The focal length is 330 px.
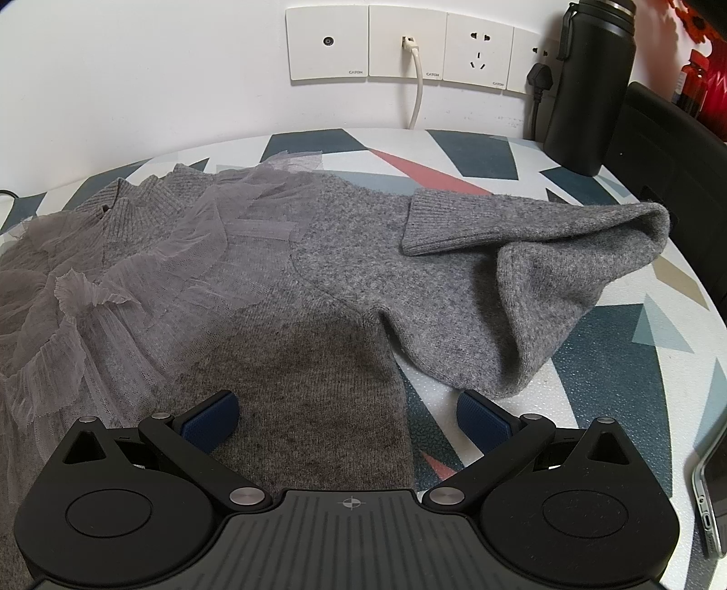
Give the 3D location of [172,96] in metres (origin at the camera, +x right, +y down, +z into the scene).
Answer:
(-0.207, -0.259, 0.298)

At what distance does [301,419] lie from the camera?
0.475 ft

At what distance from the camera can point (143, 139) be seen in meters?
0.332

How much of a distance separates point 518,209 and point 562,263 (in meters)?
0.084

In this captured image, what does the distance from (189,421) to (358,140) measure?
0.333m

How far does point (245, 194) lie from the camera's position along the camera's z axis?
9.07 inches

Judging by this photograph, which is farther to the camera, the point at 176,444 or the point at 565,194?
the point at 565,194

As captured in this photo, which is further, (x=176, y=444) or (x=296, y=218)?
(x=296, y=218)

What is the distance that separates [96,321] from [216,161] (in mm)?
224

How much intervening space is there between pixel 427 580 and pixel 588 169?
17.39 inches

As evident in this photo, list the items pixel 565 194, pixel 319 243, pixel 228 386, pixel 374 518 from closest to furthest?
pixel 374 518 < pixel 228 386 < pixel 319 243 < pixel 565 194

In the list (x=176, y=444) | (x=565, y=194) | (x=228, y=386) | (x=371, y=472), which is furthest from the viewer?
(x=565, y=194)

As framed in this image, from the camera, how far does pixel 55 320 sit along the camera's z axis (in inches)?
6.66

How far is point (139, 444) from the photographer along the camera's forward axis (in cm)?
7.2

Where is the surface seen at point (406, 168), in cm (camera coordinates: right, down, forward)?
(5.5, -13.7, 29.2)

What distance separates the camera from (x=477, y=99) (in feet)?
1.102

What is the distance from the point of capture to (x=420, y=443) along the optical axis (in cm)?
14.1

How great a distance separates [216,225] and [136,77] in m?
0.279

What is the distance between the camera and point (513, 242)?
16.9 centimetres

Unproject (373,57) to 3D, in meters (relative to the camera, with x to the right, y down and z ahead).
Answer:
(0.028, -0.283, 0.292)

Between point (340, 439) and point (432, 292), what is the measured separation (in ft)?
0.307

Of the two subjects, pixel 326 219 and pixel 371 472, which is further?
pixel 326 219

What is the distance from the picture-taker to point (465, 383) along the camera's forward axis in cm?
15.2
